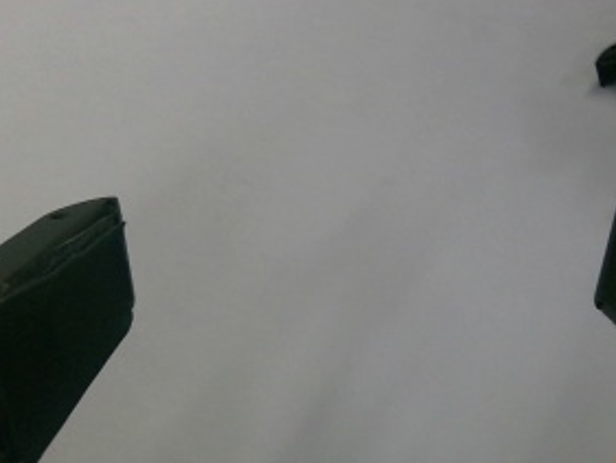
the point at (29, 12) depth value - 32 cm
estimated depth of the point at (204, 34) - 30 cm
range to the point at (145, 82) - 28 cm
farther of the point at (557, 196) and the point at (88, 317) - the point at (557, 196)
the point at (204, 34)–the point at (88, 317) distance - 27 cm
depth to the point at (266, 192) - 24 cm
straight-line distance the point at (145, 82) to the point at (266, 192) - 11 cm
